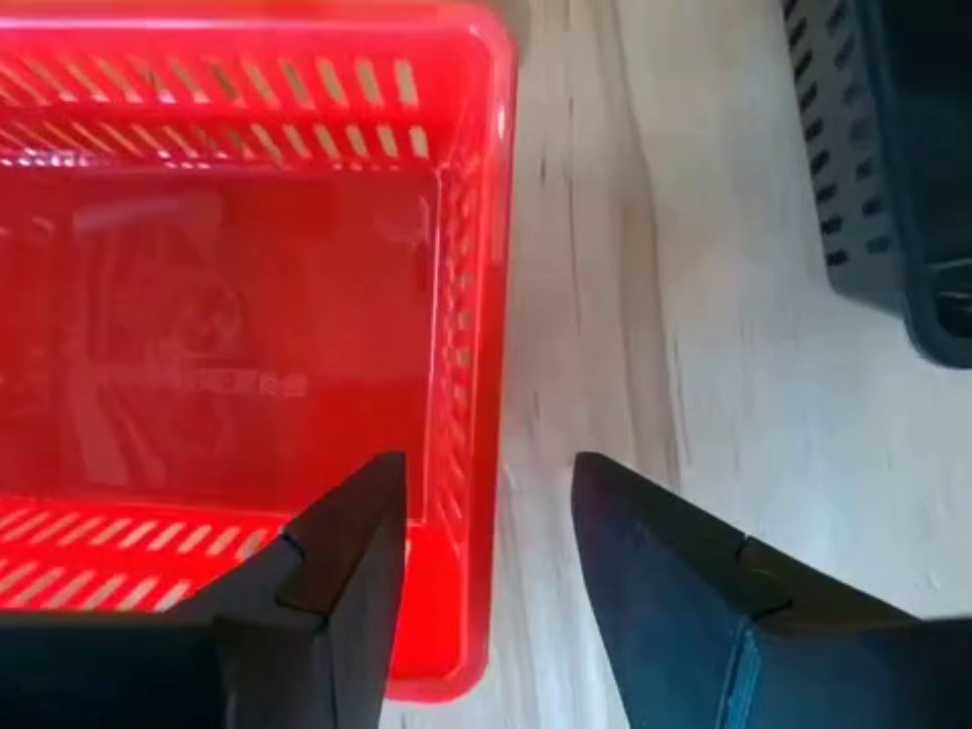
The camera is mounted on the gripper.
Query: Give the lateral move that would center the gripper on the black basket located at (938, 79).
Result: right by 10.6 centimeters
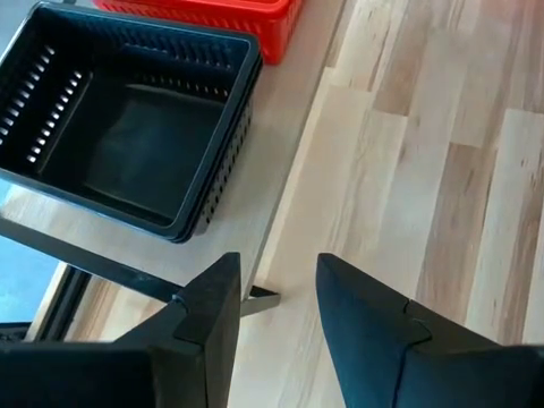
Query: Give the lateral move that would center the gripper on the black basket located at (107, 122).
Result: left by 11.5 centimeters
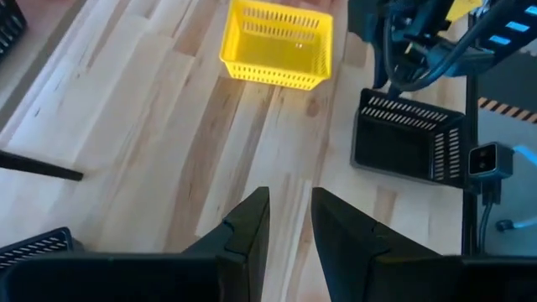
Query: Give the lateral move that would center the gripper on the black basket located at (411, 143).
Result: right by 20.8 centimeters
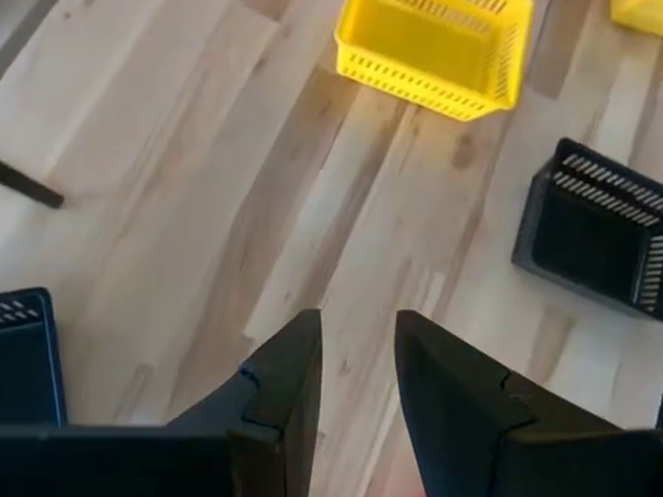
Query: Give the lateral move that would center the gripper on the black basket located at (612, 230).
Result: right by 25.9 centimeters
